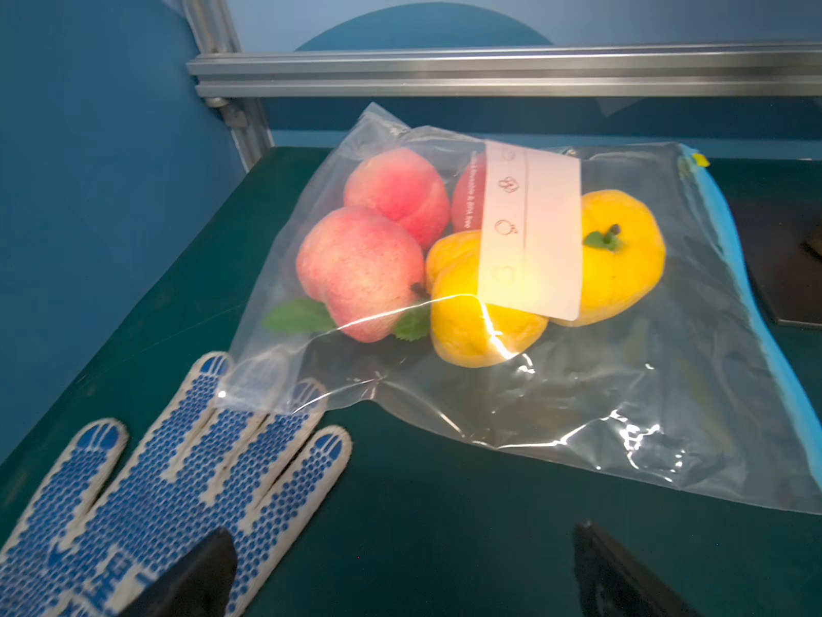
Which is nearer the gripper: the blue-dotted glove, or the white label?
white label
